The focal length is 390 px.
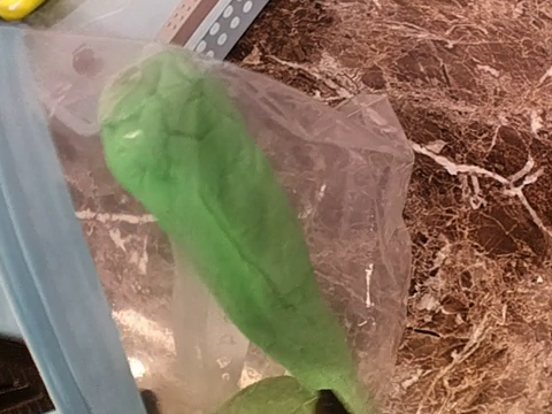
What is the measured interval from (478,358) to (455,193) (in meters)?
0.104

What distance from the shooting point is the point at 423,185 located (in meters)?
0.233

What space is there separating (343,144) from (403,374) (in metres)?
0.147

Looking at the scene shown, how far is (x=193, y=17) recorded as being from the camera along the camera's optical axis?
7.51 inches

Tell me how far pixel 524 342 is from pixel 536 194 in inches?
3.66

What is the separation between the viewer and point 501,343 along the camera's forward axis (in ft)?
0.697

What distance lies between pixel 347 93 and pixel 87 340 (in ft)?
0.735

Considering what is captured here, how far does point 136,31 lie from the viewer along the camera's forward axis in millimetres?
286

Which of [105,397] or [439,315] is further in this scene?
[439,315]

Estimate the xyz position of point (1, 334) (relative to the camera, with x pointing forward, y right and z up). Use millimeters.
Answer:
(86, -75, -36)

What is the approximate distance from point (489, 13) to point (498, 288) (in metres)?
0.186

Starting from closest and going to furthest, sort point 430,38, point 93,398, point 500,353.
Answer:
point 93,398, point 500,353, point 430,38

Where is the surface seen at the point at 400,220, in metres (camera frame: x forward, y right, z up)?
(0.234, 0.077, -0.008)

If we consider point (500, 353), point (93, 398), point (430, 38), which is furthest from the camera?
point (430, 38)

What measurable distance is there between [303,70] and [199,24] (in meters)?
0.079

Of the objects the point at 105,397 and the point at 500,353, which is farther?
the point at 500,353

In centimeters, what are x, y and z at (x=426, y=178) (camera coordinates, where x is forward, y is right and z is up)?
(23.3, 9.3, 1.7)

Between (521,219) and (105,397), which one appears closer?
(105,397)

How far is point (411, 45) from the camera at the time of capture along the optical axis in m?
0.241

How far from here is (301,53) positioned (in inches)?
10.11

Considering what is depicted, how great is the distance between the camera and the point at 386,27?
246 millimetres

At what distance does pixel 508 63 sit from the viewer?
8.87 inches

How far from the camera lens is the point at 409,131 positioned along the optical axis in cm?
23.7
